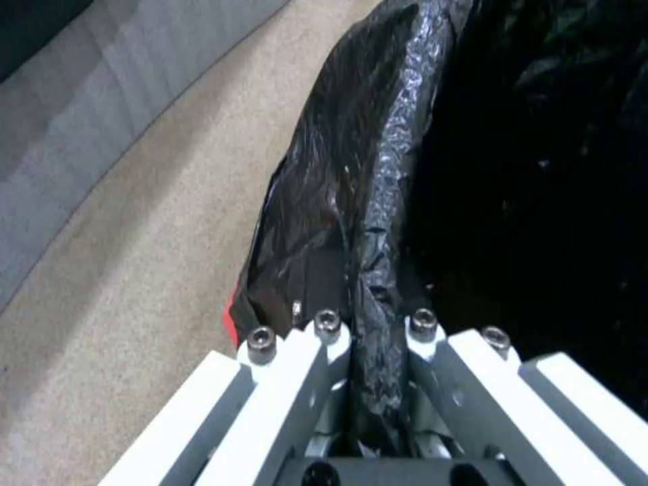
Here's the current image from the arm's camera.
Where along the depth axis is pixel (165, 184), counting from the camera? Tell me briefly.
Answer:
Roughly 19.6 inches from the viewpoint.
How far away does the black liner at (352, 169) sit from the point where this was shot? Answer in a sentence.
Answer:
The depth is 5.0 inches.
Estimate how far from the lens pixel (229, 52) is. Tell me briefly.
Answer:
Approximately 24.8 inches.
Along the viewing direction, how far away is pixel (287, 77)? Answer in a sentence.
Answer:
Its depth is about 23.9 inches.
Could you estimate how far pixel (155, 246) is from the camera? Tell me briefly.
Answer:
17.9 inches, roughly.
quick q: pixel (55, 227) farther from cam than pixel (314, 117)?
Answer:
Yep.
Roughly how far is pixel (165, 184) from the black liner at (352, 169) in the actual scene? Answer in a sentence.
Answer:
It's about 17.8 inches.
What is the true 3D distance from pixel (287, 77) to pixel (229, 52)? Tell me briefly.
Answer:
Approximately 4.9 inches.
